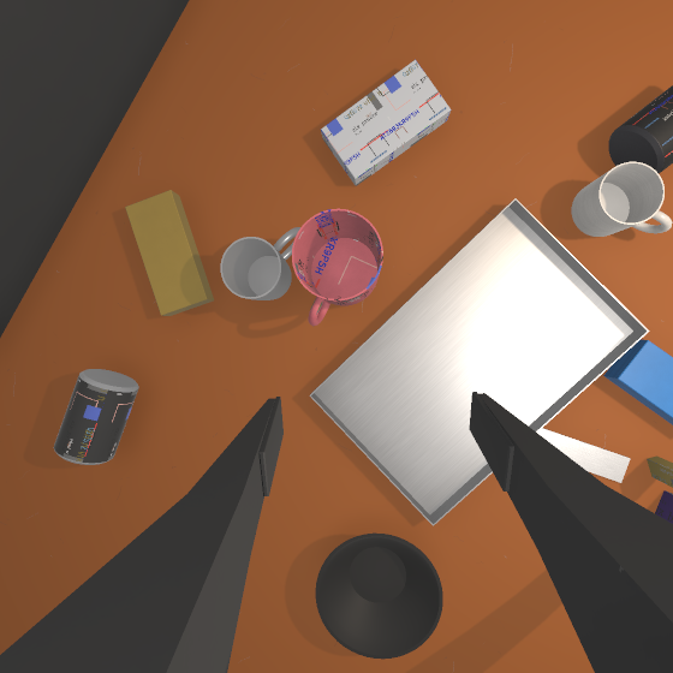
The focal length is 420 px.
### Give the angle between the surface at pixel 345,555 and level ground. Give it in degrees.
49°.

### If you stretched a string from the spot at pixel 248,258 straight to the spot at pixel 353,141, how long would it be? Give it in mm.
205 millimeters.

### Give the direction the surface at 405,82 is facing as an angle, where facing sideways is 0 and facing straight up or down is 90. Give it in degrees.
90°.

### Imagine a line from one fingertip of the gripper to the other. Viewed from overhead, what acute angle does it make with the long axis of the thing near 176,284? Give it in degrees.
73°.

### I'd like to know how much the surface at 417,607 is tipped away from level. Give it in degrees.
49°.

